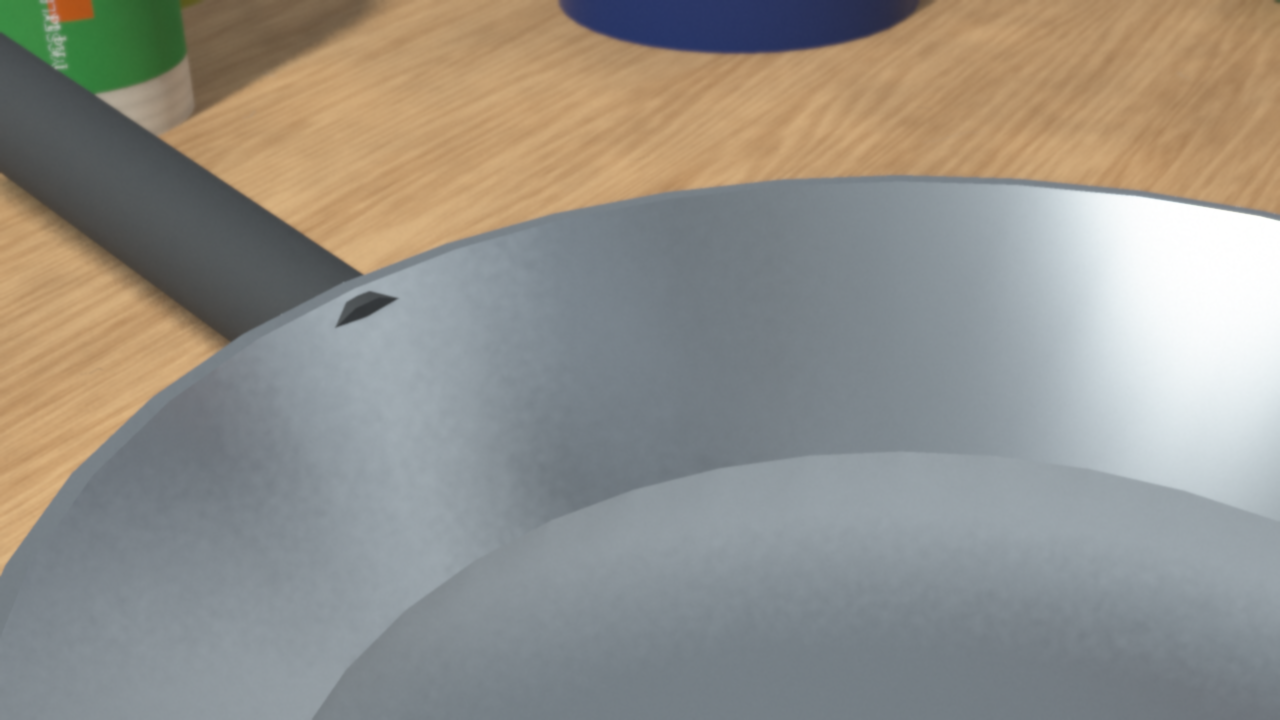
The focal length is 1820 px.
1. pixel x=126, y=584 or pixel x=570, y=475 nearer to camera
Pixel x=126, y=584 is in front.
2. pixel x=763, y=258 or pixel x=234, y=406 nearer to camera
Pixel x=234, y=406 is in front.
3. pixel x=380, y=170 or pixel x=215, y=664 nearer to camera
Pixel x=215, y=664 is in front.
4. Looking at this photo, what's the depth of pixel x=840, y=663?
26.8 centimetres, roughly.
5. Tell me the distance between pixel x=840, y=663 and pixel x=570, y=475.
Somewhere around 6.1 centimetres.
